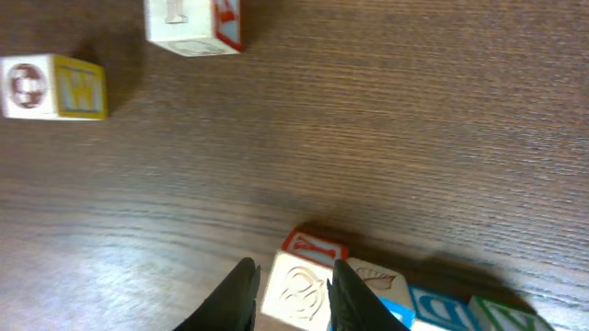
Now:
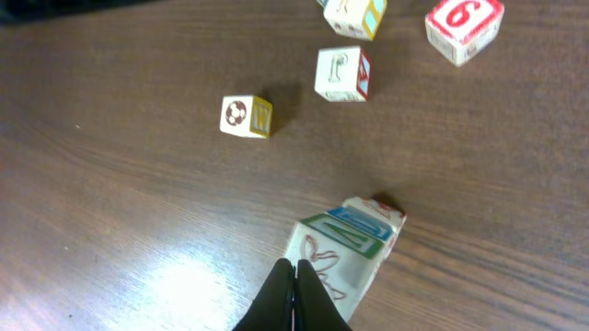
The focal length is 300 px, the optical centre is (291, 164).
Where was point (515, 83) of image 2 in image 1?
[437, 17]
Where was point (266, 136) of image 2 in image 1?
[100, 118]
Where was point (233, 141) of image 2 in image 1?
[51, 128]
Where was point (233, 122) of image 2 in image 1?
[26, 102]
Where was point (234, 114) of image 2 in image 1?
[24, 88]
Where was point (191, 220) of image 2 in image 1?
[14, 251]
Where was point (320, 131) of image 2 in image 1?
[180, 104]
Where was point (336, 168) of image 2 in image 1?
[210, 157]
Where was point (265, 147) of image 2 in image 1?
[103, 134]
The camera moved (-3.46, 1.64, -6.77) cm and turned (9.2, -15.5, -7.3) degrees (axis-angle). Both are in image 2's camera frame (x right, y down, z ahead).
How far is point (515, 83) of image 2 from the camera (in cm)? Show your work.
Same point in image 1: (437, 17)
Lens distortion: small
With the camera's turn undone = (437, 17) rotated by (-9.2, 15.5, 7.3) degrees = (559, 78)
Parallax in x = 559 − 515 = 44 px
Pixels from centre = 559 − 291 = 268 px
Depth = (focal length × move right − pixels from centre × move ahead) / parallax = (300 × (-3.46) − 268 × (-6.77)) / 44 = (-1038 − (-1814.36)) / 44 = 776.36 / 44 = 17.6 cm
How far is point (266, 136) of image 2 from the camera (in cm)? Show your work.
Same point in image 1: (100, 118)
Lens distortion: small
With the camera's turn undone = (100, 118) rotated by (-9.2, 15.5, 7.3) degrees = (205, 153)
Parallax in x = 205 − 266 = -61 px
Pixels from centre = 205 − 291 = -86 px
Depth = (focal length × move right − pixels from centre × move ahead) / parallax = (300 × (-3.46) − (-86) × (-6.77)) / (-61) = (-1038 − 582.22) / (-61) = -1620.22 / (-61) = 26.6 cm
